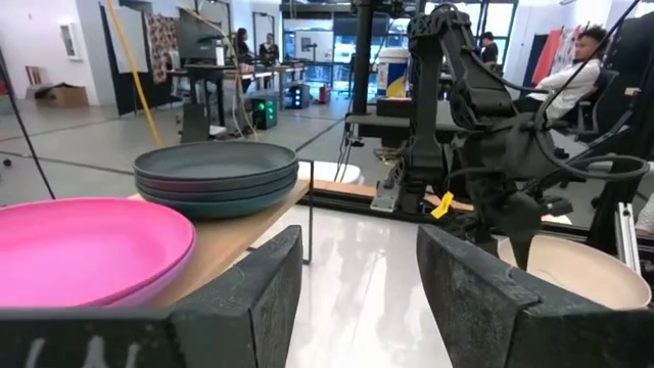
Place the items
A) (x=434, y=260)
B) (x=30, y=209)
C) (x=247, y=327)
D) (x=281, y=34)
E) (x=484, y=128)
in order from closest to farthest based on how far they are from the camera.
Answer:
(x=247, y=327) < (x=434, y=260) < (x=30, y=209) < (x=484, y=128) < (x=281, y=34)

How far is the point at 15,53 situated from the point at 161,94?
2.303 meters

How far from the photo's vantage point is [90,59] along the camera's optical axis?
16.451 ft

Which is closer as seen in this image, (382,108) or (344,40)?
(382,108)

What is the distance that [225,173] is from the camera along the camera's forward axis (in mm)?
429

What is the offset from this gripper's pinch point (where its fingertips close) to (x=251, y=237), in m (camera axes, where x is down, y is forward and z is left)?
(0.036, 0.250, 0.095)

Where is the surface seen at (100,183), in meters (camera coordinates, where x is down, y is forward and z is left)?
(-0.033, 2.823, 1.973)

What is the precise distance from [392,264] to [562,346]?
535mm

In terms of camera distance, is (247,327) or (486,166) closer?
(247,327)

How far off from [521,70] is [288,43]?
3423 millimetres

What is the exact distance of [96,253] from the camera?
303 mm

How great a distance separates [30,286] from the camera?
25.5 cm

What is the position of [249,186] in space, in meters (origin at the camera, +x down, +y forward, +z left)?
(-0.001, 0.351, 0.085)

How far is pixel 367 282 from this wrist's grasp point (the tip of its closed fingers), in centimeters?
43.0

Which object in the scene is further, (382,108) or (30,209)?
(382,108)

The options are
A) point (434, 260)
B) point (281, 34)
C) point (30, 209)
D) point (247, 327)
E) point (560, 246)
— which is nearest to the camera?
point (247, 327)

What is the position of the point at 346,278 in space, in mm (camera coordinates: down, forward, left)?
(145, 527, -27)

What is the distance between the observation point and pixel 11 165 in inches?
123.06

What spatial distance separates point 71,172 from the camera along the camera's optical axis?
9.877 ft

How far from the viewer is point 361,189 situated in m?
0.838

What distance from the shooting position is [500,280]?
6.6cm

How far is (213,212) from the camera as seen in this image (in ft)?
1.134

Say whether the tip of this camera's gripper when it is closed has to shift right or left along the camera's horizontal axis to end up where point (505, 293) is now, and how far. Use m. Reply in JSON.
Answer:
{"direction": "right", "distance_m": 0.023}

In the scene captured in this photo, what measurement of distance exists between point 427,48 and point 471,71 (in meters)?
0.183

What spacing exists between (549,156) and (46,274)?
507 mm

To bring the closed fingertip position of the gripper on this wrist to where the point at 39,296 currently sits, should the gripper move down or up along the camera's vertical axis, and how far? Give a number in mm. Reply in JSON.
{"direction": "down", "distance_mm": 64}

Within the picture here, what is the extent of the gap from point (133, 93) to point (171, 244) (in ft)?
19.340
